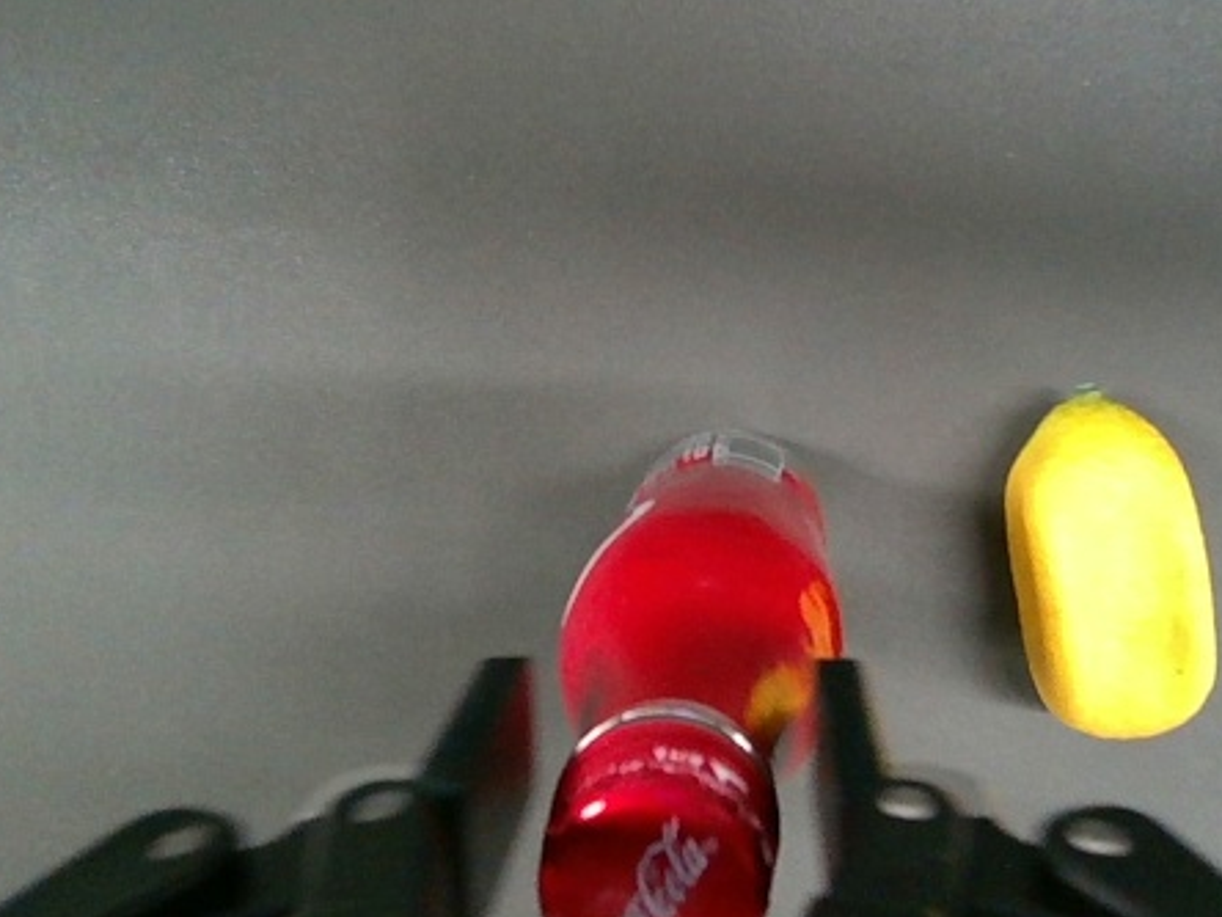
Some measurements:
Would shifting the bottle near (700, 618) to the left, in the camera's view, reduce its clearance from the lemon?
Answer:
no
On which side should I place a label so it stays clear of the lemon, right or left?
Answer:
left
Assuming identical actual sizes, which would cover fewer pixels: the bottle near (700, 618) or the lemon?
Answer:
the lemon
